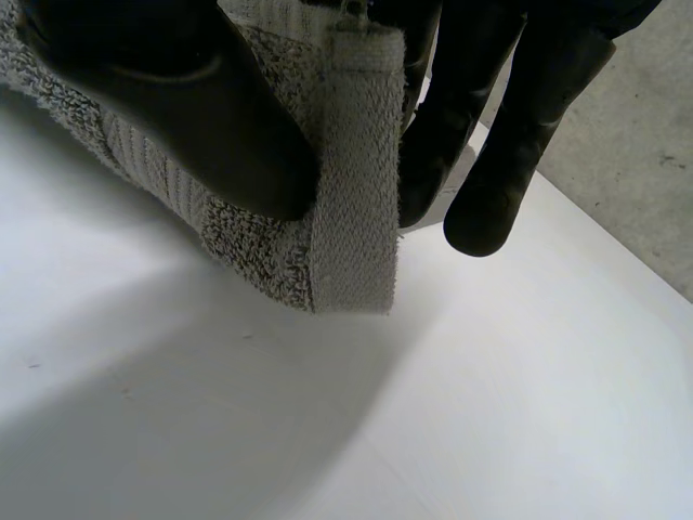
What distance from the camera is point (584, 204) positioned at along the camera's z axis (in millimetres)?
573

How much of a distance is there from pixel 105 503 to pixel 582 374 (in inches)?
10.18

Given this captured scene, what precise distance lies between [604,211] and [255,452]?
0.587 meters

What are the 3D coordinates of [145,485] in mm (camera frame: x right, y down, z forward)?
(-50, 58, 107)

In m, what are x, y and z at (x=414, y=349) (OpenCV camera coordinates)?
(0.033, 0.043, 0.197)

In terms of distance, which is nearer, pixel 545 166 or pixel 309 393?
pixel 309 393

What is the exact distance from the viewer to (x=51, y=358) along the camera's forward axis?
0.117 m

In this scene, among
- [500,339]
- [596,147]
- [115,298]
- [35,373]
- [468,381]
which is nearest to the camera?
[35,373]

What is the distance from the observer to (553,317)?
29.2cm

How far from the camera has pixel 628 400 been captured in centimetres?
26.9

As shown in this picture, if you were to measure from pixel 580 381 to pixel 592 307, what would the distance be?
113 mm

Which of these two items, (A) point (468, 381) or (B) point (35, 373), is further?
(A) point (468, 381)

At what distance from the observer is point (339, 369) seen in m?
0.166

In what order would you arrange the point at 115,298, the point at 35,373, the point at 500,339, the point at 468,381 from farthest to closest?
the point at 500,339
the point at 468,381
the point at 115,298
the point at 35,373

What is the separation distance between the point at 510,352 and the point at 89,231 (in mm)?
211

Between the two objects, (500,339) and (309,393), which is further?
(500,339)

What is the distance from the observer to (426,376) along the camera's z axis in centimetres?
18.9

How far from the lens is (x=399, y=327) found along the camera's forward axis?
20.1 centimetres

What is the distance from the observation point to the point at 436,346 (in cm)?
20.6

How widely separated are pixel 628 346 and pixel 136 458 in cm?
35.2

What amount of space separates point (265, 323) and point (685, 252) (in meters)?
0.588

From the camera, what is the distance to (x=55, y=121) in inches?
6.99

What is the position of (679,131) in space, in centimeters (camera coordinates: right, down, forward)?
(39.6, -14.7, 49.7)
